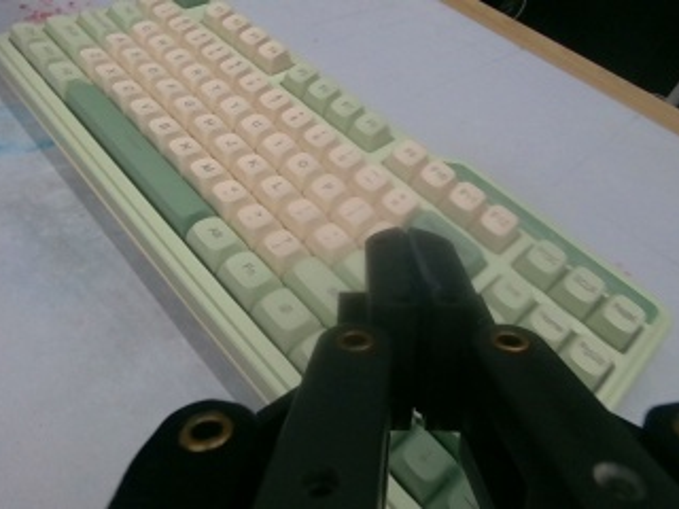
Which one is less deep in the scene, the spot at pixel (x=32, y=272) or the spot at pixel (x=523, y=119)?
the spot at pixel (x=32, y=272)

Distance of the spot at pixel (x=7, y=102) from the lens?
approximately 10.8 inches

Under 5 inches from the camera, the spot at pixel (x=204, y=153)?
no

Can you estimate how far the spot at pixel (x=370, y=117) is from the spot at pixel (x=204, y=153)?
approximately 3.4 inches

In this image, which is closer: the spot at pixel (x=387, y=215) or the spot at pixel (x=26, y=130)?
the spot at pixel (x=387, y=215)

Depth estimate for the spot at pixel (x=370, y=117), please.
approximately 9.7 inches

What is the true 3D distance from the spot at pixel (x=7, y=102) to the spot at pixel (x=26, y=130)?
approximately 1.2 inches

